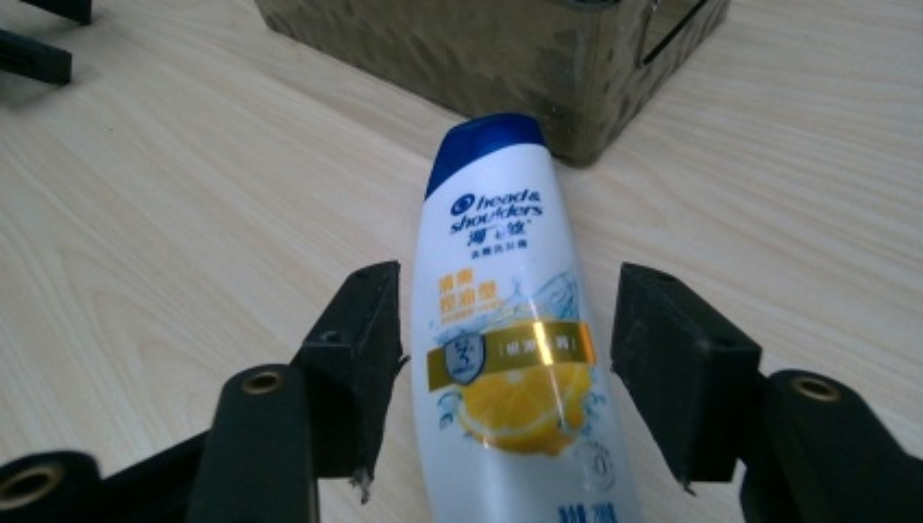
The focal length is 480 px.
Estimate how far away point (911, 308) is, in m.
0.16
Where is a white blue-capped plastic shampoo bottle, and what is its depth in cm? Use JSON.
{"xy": [523, 458], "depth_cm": 12.1}
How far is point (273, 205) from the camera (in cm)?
23.1
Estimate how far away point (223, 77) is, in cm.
29.9
